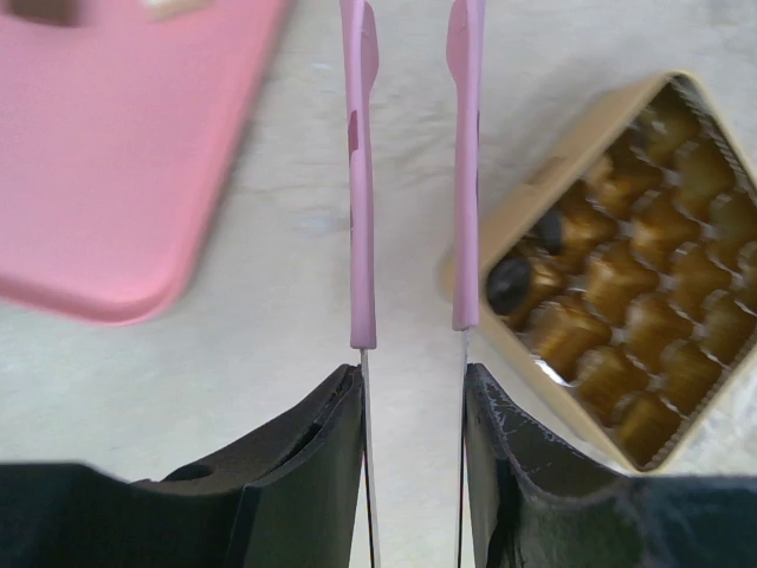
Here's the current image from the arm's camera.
Query: Which vertical rule-of-thirds line is the pink tray at pixel 90,113 nearer to: right or left?
Result: left
Query: Which half of the picture (left or right) would you mask so that the part of the box at pixel 641,272 disappears?
Result: right
Query: If the robot shifts sideways to the camera's left, does it go toward or away from the pink tray at pixel 90,113?
Result: toward
